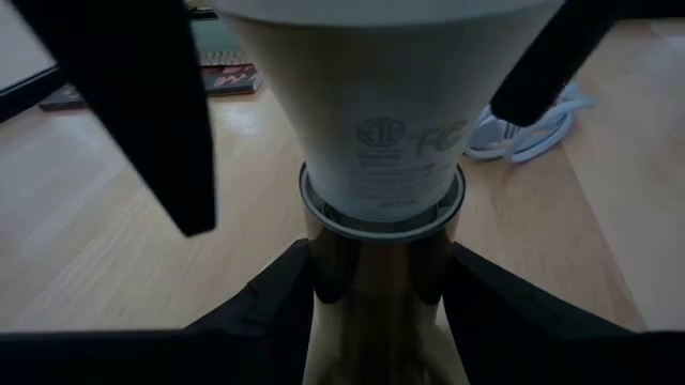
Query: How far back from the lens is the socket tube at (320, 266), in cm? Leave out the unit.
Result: 8.9
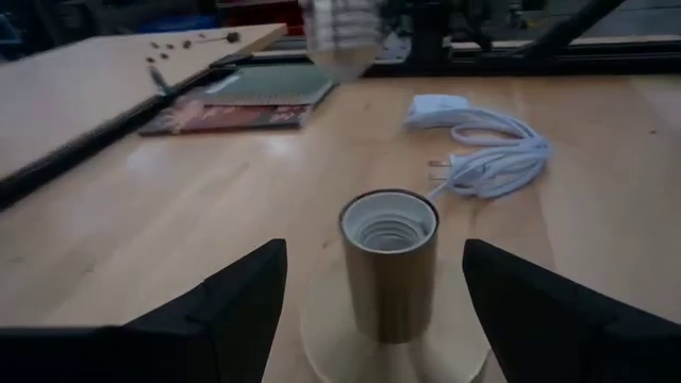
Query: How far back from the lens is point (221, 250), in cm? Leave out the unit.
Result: 25.3
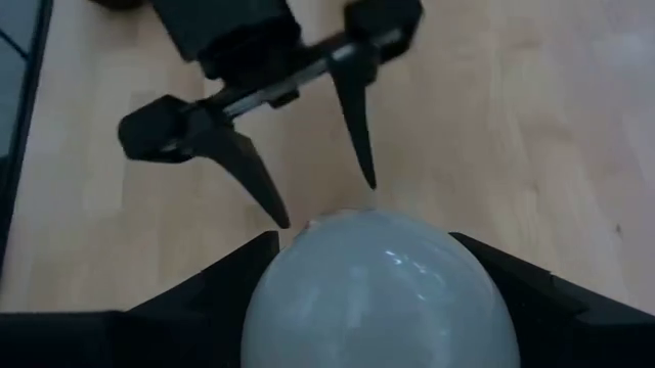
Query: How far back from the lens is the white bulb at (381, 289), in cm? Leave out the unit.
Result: 6.8
